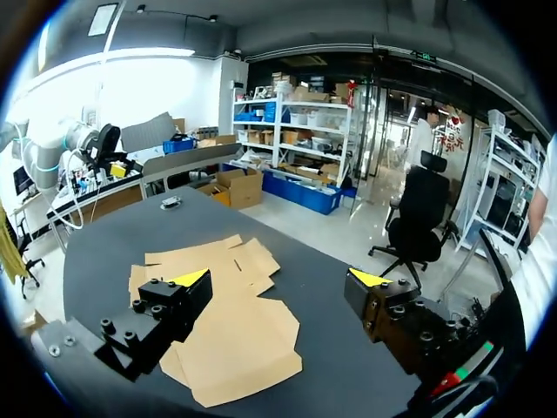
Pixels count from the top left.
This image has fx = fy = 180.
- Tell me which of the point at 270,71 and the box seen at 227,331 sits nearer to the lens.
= box seen at 227,331
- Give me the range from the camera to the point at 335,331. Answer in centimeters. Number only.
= 27.9
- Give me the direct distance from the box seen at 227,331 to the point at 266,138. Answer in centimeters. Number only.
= 307.6
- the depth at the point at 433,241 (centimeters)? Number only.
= 107.7
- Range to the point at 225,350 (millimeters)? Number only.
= 231
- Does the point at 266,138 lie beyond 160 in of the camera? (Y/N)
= N
